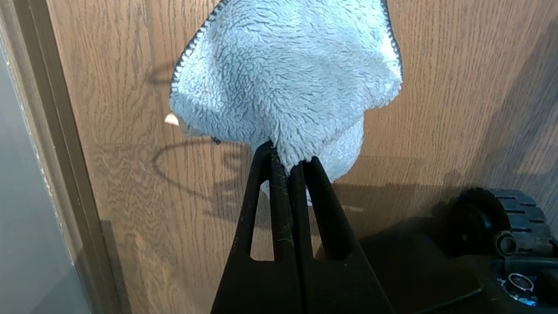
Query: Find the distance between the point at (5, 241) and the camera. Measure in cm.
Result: Somewhere near 37.2 centimeters.
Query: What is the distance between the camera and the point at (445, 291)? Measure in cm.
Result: About 37.5 centimeters.
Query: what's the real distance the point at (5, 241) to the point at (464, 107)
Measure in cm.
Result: About 58.9 centimeters apart.
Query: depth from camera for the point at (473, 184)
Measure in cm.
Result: 55.8 centimeters.
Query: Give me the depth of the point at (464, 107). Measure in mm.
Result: Somewhere near 496 millimeters.
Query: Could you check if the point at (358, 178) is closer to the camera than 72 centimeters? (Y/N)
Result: Y.
